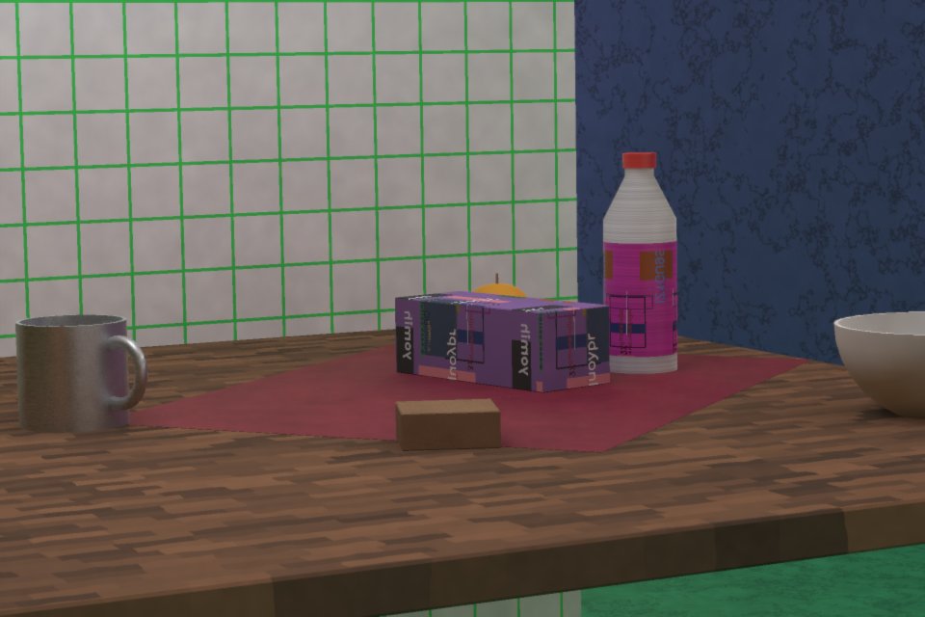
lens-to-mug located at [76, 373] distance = 1.78 meters
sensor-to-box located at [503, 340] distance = 1.99 meters
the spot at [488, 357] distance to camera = 2.00 meters
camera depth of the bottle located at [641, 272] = 2.06 meters
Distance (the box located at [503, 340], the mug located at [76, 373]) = 0.39 meters
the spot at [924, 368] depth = 1.73 meters
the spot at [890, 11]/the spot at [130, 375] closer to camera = the spot at [130, 375]
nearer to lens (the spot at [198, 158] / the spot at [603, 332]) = the spot at [603, 332]
